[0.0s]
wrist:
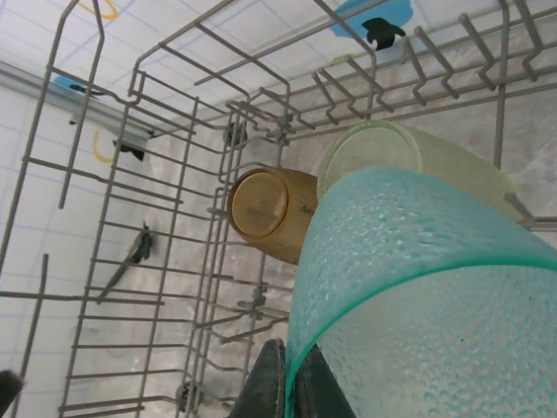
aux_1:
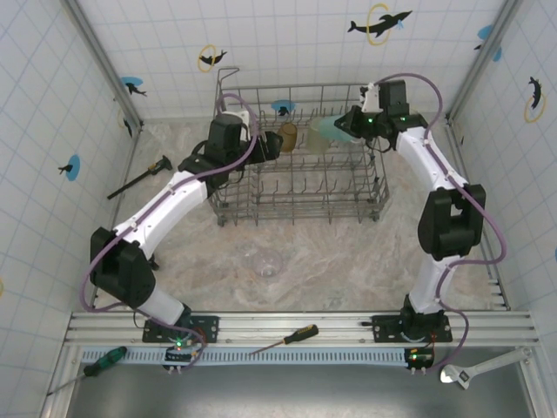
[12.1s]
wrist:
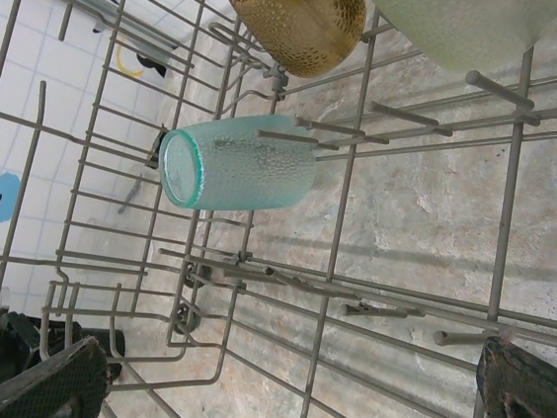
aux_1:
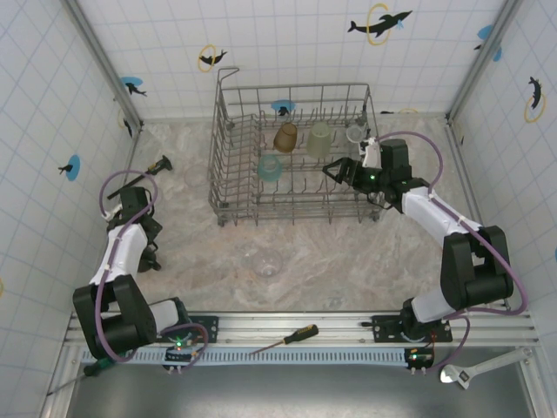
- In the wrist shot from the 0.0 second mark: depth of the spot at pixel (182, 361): 51.7 centimetres
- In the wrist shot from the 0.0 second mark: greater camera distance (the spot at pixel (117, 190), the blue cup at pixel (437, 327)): the spot at pixel (117, 190)
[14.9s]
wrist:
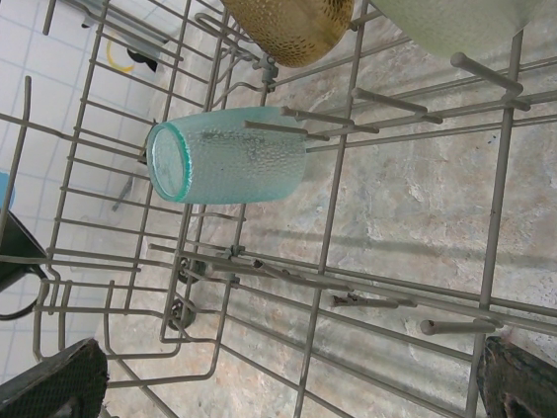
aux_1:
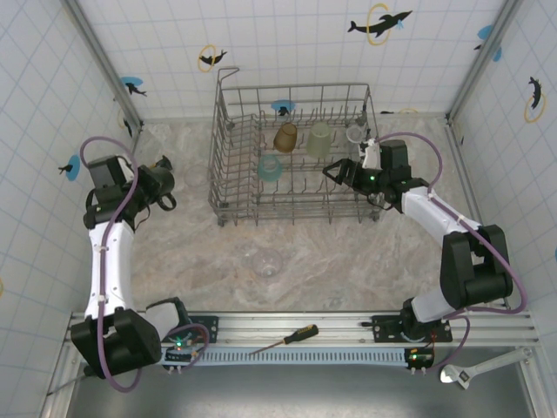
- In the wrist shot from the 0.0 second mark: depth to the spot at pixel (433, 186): 9.9 centimetres
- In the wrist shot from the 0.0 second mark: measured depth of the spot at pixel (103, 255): 77.2 centimetres
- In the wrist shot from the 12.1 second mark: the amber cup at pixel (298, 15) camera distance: 23.3 centimetres
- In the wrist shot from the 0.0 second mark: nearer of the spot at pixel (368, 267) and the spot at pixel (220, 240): the spot at pixel (368, 267)
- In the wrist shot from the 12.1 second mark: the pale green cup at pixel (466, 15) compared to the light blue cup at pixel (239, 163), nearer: the pale green cup
